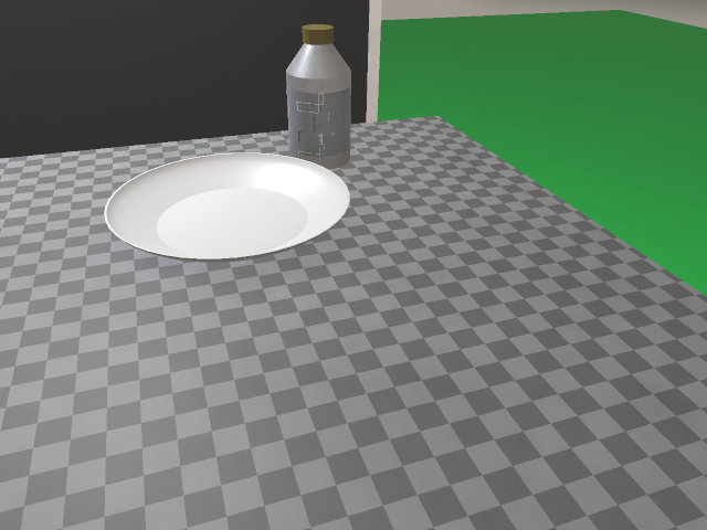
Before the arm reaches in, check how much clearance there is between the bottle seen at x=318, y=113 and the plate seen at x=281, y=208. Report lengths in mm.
28
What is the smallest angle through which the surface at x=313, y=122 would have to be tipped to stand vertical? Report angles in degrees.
0
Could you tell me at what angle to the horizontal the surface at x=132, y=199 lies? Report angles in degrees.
33
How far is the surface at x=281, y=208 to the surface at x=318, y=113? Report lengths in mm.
113
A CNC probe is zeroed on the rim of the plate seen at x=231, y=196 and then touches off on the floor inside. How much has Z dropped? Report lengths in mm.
21
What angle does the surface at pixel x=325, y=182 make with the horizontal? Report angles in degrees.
35
